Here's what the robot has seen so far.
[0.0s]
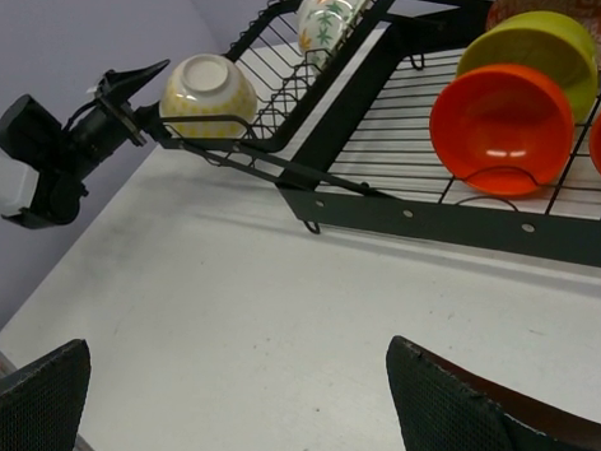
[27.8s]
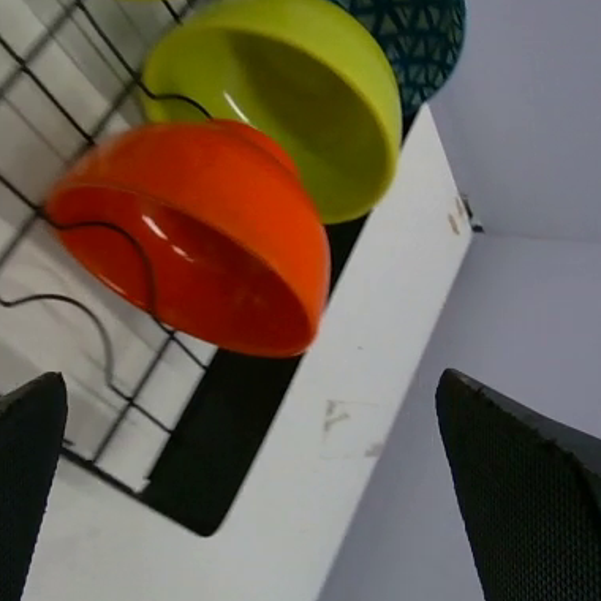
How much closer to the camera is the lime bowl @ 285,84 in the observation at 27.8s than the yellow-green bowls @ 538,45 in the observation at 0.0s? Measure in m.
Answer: 0.113m.
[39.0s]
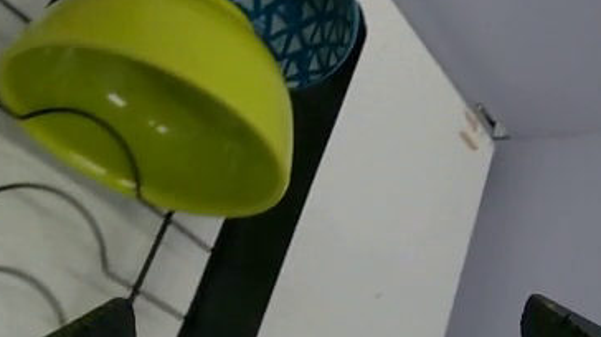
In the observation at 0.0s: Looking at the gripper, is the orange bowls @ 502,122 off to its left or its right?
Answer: Right.
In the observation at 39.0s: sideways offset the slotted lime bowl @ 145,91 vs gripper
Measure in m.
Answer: Left by 0.076m.
